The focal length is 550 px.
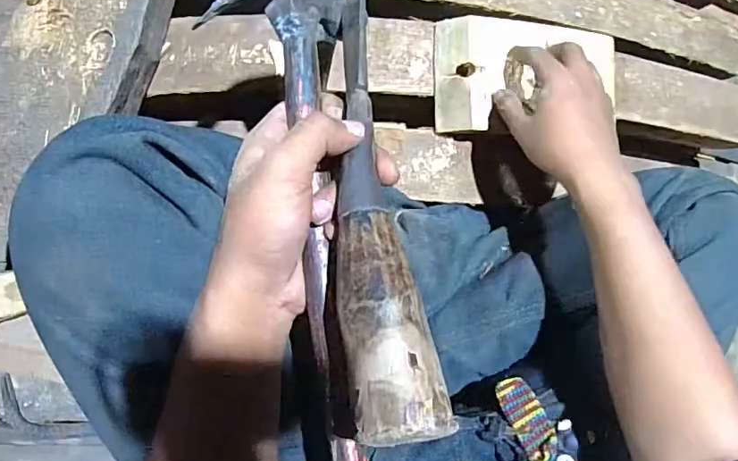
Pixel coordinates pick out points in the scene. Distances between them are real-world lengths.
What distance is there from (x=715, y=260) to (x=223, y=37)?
18.21 inches

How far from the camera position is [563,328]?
1.426 feet

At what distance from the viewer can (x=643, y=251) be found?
338 millimetres

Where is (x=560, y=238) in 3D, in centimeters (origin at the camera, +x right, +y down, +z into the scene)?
(16.3, 0.4, 45.2)

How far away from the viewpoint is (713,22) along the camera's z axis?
538 mm

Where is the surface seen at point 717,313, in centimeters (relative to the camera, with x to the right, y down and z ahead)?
(29.7, 6.2, 39.9)

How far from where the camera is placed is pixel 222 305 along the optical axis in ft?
0.896

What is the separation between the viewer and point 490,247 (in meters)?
0.481

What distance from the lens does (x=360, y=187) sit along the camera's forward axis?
276 millimetres

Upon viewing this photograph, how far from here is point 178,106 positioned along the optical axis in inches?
22.06

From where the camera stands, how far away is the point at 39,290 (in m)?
0.282

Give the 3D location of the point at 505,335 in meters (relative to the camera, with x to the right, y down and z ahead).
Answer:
(0.117, 0.089, 0.456)

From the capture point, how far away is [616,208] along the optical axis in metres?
0.354

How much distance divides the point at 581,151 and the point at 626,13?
0.841 feet

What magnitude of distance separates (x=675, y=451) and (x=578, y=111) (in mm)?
251
